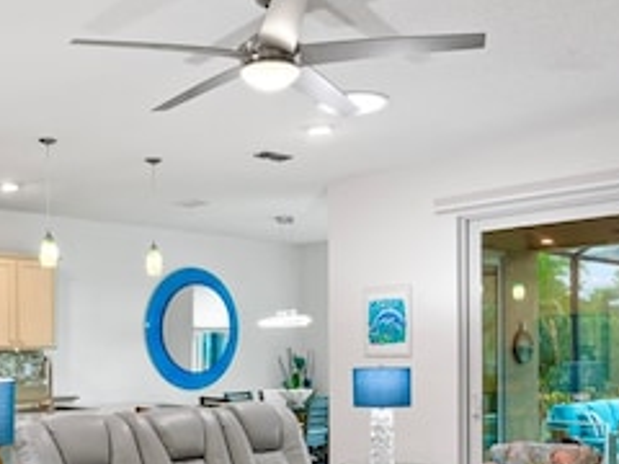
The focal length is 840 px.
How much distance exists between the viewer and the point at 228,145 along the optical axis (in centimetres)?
574

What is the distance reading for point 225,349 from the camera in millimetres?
9748

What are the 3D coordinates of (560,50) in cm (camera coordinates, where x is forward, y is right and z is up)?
(427, 111, 81)

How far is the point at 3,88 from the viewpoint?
4322 millimetres

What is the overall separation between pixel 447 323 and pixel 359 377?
1.29 m

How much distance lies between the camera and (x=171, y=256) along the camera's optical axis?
932 centimetres

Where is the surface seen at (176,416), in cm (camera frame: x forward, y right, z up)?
(408, -66, -92)

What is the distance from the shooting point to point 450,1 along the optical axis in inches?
141

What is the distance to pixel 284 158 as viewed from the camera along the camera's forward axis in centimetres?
616

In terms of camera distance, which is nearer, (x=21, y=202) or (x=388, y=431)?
(x=388, y=431)

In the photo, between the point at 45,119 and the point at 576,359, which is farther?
the point at 576,359

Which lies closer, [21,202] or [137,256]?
[21,202]

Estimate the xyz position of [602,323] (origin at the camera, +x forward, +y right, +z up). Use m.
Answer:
(5.79, 1.84, -0.62)

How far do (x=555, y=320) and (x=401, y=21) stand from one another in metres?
2.97

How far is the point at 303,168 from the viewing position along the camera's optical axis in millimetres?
6518

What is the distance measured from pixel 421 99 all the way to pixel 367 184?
1.94 metres

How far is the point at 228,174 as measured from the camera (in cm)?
662

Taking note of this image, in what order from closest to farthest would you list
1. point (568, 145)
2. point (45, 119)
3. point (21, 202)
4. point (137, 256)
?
point (45, 119) < point (568, 145) < point (21, 202) < point (137, 256)

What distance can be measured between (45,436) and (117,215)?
499 cm

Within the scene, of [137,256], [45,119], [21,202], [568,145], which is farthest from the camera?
[137,256]

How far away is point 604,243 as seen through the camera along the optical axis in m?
5.86

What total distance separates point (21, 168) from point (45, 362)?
8.26 ft

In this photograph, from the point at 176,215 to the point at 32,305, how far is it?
1.74 m
